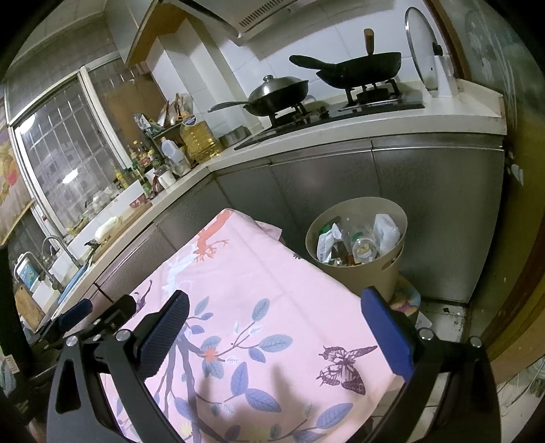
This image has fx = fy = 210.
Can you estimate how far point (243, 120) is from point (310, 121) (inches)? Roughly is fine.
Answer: 30 in or so.
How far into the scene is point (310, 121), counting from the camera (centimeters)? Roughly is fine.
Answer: Point (310, 121) sits about 61 cm away.
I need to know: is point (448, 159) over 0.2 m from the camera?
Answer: yep
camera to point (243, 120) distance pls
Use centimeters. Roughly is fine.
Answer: It's about 120 cm away.
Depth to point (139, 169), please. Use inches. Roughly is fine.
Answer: Depth: 45 in.
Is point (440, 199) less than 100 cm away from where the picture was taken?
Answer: yep
